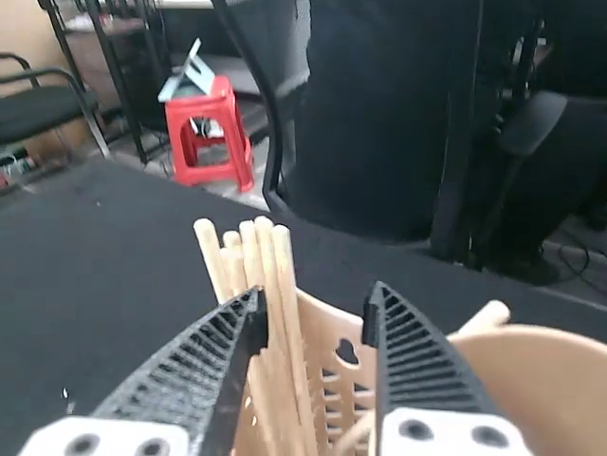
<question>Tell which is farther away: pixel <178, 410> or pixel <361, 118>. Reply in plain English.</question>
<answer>That's pixel <361, 118>.</answer>
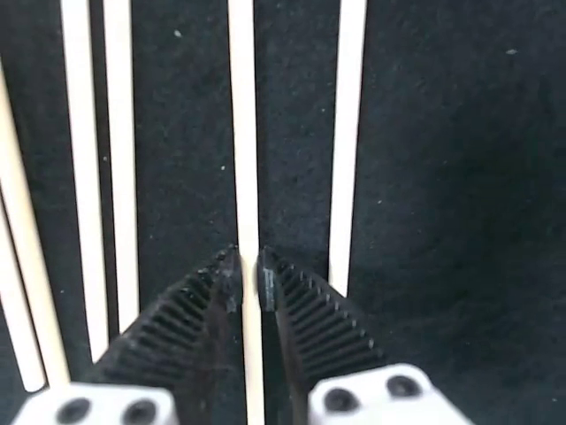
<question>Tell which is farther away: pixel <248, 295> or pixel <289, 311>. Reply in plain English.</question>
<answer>That's pixel <248, 295>.</answer>
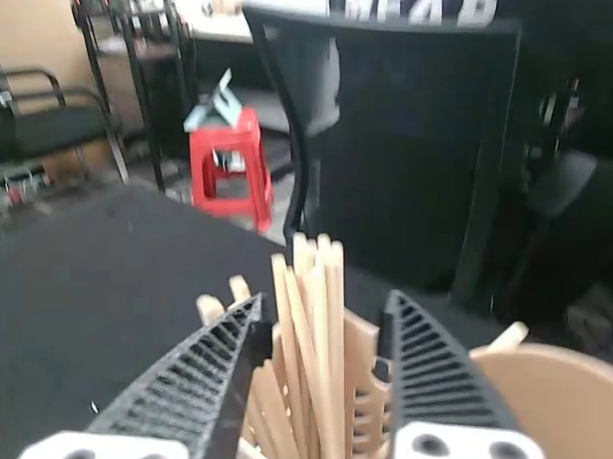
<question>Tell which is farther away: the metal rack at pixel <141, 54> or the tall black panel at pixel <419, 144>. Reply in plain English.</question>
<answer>That's the metal rack.</answer>
